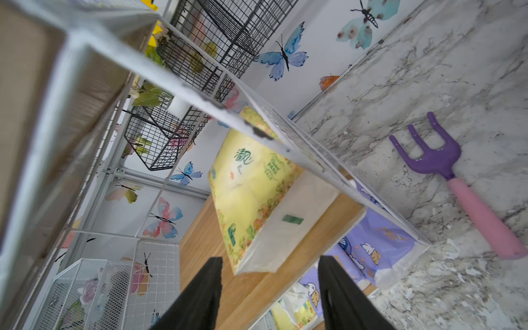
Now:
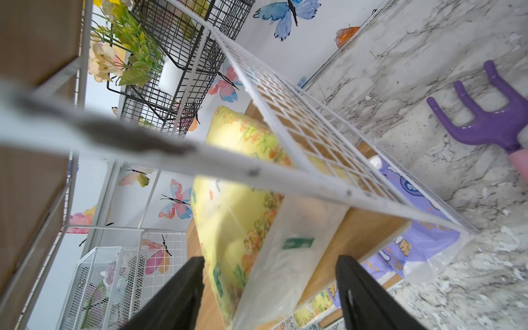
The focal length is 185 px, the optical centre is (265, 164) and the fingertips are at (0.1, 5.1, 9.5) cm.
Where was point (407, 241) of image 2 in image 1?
[377, 251]
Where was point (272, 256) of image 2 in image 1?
[275, 224]
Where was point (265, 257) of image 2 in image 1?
[270, 223]
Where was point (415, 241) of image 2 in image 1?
[382, 250]
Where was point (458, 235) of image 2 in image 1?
[413, 243]
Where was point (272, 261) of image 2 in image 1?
[274, 228]
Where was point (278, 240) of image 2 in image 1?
[281, 214]
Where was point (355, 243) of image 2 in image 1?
[331, 226]
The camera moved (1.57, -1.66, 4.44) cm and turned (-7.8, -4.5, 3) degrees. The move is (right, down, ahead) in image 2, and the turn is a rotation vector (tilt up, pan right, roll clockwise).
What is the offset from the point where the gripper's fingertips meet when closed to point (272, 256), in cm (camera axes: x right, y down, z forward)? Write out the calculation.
Same point in image 1: (275, 224)
Lens distortion: small
Without the rotation = (275, 224) rotated by (7.8, 4.5, -3) degrees = (292, 197)
Shift in y = 197 - 256 = -59 px
Pixels from centre = 197 - 164 = 33 px
Depth = (focal length × move down - pixels from centre × move ahead) / shift = (185 × (-1.66) - 33 × 4.44) / (-59) = (-307.1 - 146.52) / (-59) = -453.62 / (-59) = 7.7 cm
Right of the camera ≈ 0.3 cm
Down from the camera ≈ 3.6 cm
From the fingertips = (right, down, depth) - fingertips = (0.3, 3.6, 7.7) - (0.1, 5.1, 9.5) = (0.2, -1.5, -1.8) cm
Would the fingertips close on that exact spot? no
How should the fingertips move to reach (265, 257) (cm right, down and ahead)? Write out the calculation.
Same point in image 1: (270, 223)
Lens distortion: small
Without the rotation = (270, 223) rotated by (7.8, 4.5, -3) degrees = (287, 196)
Shift in y = 196 - 257 = -61 px
Pixels from centre = 196 - 164 = 32 px
Depth = (focal length × move down - pixels from centre × move ahead) / shift = (185 × (-1.66) - 32 × 4.44) / (-61) = (-307.1 - 142.08) / (-61) = -449.18 / (-61) = 7.4 cm
Right of the camera ≈ 0.0 cm
Down from the camera ≈ 3.5 cm
From the fingertips = (right, down, depth) - fingertips = (0.0, 3.5, 7.4) - (0.1, 5.1, 9.5) = (-0.1, -1.6, -2.1) cm
Would the fingertips close on that exact spot? no
